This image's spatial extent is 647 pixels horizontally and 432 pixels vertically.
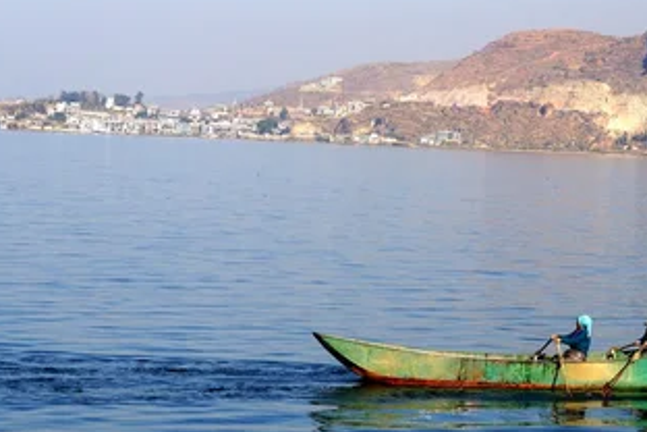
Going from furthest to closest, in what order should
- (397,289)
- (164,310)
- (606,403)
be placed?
(397,289) → (164,310) → (606,403)

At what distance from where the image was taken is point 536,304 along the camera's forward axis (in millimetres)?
53895

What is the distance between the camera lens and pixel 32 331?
42044 millimetres

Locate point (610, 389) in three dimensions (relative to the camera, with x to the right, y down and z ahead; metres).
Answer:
(6.47, 3.90, 35.42)

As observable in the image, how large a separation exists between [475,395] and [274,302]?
17651 mm

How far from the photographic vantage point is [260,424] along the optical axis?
102 ft

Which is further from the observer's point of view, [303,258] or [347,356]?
[303,258]

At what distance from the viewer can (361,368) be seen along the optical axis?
34650 millimetres

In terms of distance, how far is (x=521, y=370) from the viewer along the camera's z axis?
34462mm

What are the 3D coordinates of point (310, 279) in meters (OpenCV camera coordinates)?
(-0.50, 2.37, 59.32)

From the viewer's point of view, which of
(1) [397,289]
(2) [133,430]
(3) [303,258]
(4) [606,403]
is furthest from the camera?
(3) [303,258]

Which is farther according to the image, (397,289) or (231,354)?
(397,289)

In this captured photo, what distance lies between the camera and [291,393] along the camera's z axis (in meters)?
34.6

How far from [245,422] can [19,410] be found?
4433 millimetres

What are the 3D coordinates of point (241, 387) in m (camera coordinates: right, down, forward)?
(-1.80, 3.76, 34.91)

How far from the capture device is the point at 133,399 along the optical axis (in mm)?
32975

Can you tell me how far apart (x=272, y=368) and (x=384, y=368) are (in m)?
3.85

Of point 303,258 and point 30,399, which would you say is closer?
point 30,399

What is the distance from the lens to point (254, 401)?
3355 cm

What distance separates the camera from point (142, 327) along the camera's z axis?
4377 cm

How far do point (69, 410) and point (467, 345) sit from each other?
1488cm

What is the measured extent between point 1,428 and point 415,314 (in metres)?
22.1

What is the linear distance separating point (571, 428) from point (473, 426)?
210 cm
